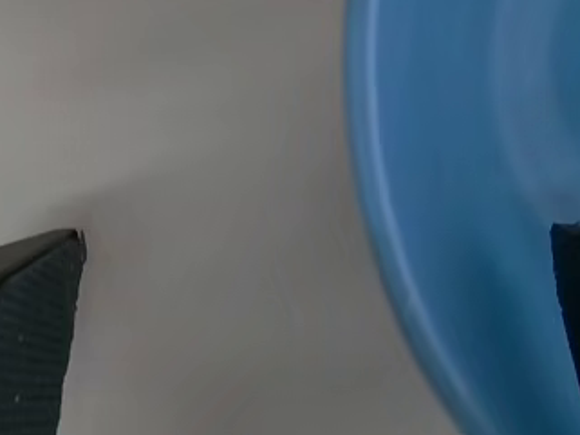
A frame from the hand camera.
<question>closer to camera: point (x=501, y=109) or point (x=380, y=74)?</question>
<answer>point (x=380, y=74)</answer>
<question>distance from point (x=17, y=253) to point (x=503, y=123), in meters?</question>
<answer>The distance is about 0.070 meters.</answer>
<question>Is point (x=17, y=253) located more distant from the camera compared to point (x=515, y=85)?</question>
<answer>No</answer>
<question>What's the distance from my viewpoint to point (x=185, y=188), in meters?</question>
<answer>0.106 meters or so.</answer>
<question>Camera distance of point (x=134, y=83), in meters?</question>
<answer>I'd say 0.106 meters.</answer>
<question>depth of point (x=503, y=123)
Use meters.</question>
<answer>The depth is 0.106 meters.</answer>
